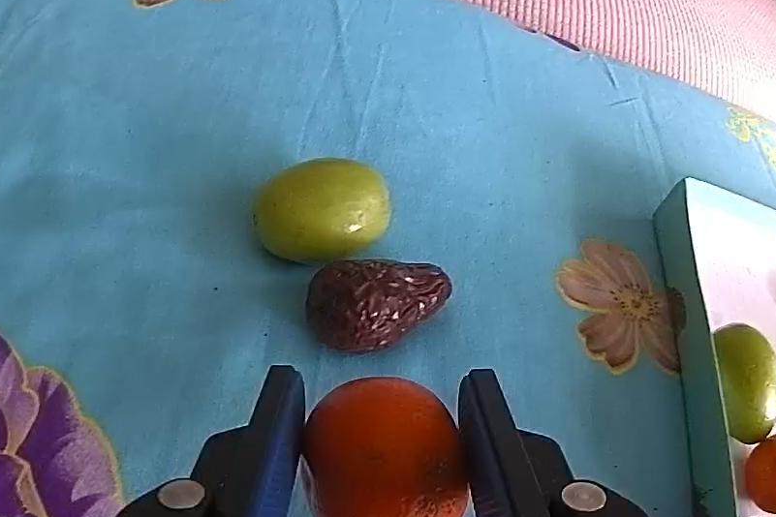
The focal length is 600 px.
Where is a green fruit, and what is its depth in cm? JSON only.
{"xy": [324, 210], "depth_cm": 20.8}
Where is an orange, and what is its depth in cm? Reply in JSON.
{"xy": [383, 472], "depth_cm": 10.3}
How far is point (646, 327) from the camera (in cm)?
24.8
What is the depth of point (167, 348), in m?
0.186
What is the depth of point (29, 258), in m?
0.189
